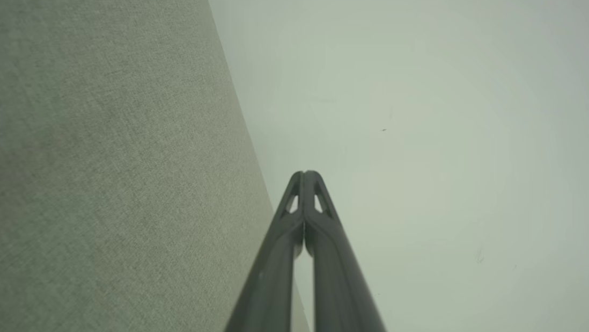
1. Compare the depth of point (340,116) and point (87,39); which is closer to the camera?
I'd say point (87,39).
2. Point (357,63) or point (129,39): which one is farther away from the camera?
Probably point (357,63).
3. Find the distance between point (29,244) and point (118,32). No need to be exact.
About 12 cm, straight-line.
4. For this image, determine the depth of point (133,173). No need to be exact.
Maybe 15 cm.
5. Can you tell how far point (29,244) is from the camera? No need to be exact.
Maybe 10 cm.
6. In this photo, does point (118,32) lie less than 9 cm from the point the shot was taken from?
no
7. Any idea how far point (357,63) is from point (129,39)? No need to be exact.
38 cm
